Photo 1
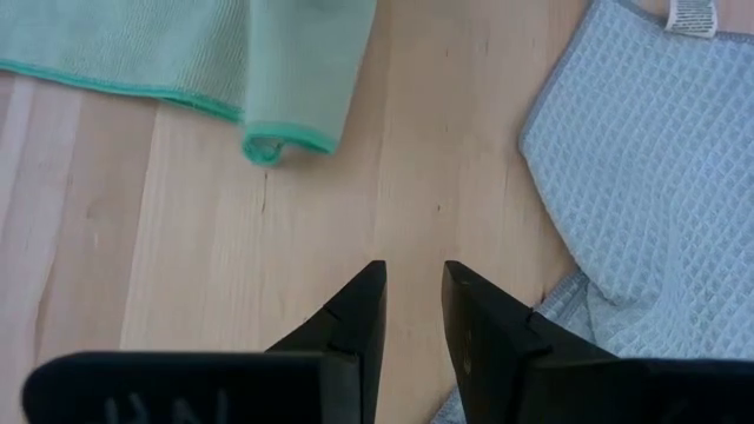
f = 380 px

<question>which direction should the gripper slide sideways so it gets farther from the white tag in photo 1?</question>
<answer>left</answer>
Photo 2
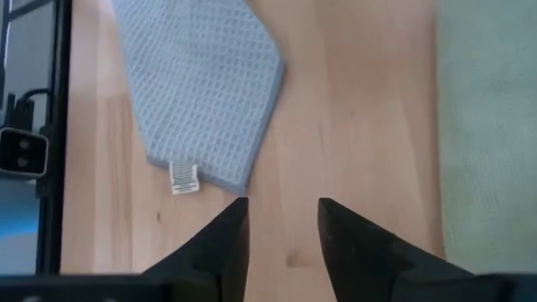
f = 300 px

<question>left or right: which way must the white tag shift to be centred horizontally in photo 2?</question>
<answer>right</answer>
